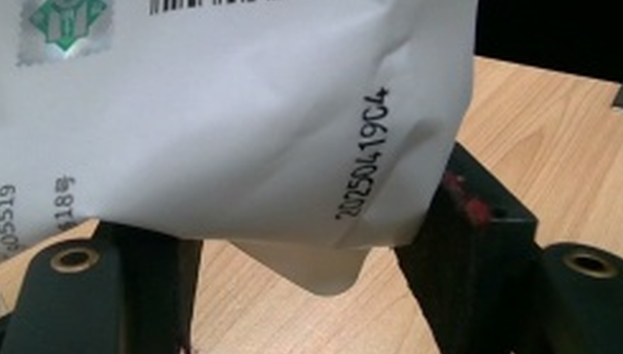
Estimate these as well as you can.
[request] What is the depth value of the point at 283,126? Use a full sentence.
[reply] The camera sees the point at 283,126 at a depth of 6.1 cm.
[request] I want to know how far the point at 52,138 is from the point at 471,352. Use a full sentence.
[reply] As the crow flies, the point at 52,138 to the point at 471,352 is 6.2 cm.
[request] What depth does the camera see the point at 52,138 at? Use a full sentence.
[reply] The point at 52,138 sits 6.3 cm from the camera.
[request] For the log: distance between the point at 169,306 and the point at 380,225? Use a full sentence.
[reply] The straight-line distance between the point at 169,306 and the point at 380,225 is 3.0 cm.
